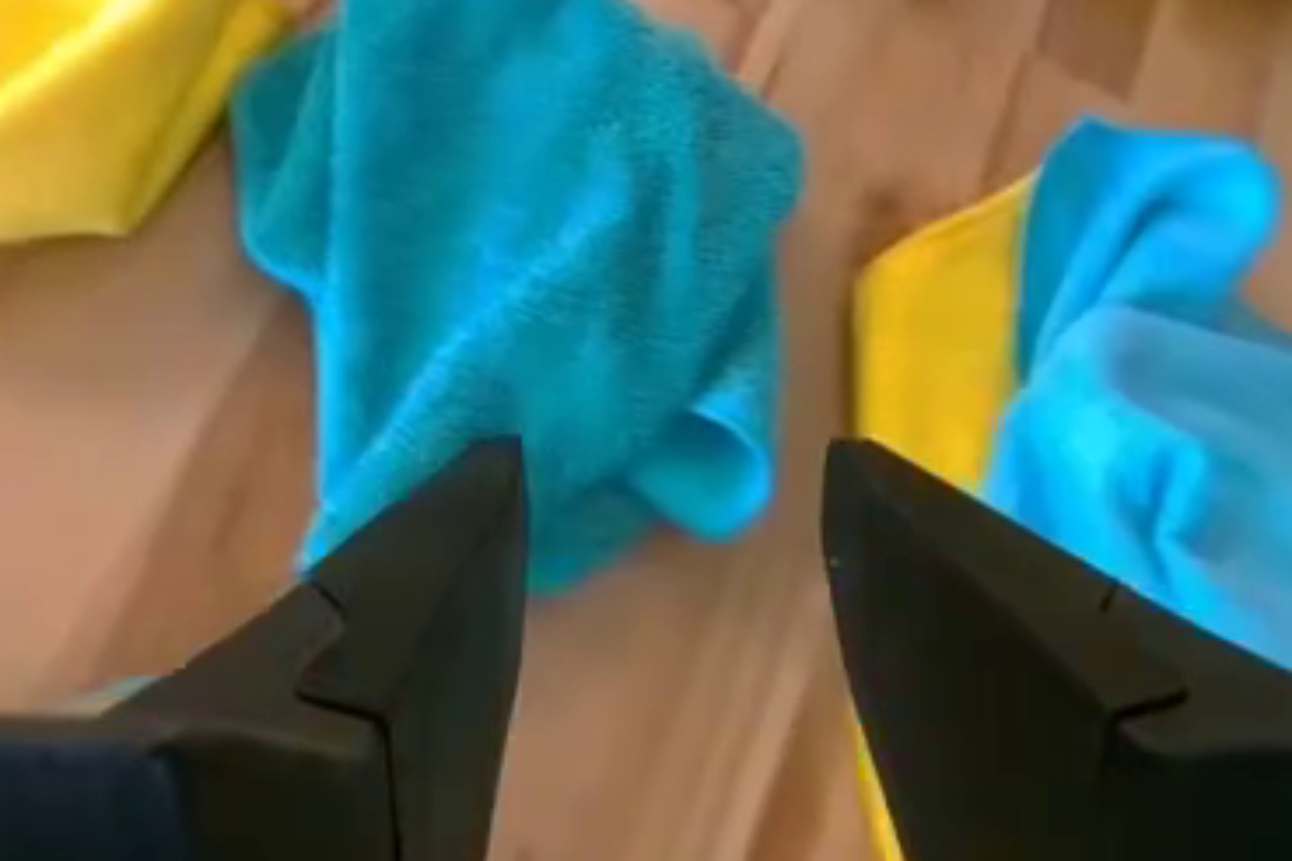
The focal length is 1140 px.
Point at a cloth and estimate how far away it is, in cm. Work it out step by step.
Location: (519, 180)
Endpoints: (244, 237), (771, 289)
Span in the image = √((771 - 244)² + (289 - 237)²) = 530 px
Real span ≈ 14.1 cm
Distance from the camera = focal length · real span / span in the image = 1140 · 14.1 / 530 = 30.3 cm
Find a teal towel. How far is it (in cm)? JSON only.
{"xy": [1213, 460], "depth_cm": 29.2}
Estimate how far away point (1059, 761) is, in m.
0.065
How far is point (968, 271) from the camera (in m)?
0.353
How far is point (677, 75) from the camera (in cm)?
31.4
